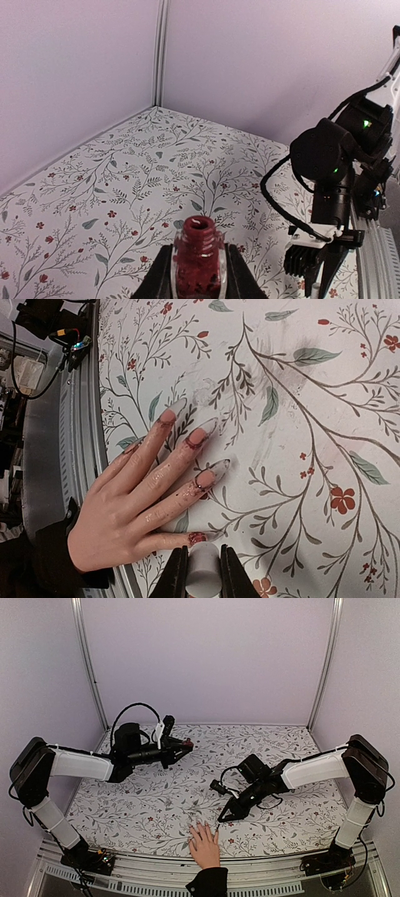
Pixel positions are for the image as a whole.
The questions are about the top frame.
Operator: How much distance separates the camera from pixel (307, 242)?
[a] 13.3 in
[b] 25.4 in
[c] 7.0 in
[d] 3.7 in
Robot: c
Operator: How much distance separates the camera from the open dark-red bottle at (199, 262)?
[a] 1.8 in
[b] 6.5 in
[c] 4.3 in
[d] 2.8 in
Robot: d
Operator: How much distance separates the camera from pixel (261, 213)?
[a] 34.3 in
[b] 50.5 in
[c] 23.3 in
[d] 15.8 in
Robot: d
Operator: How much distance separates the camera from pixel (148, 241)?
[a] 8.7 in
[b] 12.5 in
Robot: b
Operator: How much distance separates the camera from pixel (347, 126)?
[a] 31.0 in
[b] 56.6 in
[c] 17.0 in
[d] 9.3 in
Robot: d
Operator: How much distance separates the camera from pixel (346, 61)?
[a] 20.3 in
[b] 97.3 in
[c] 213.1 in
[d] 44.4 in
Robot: a
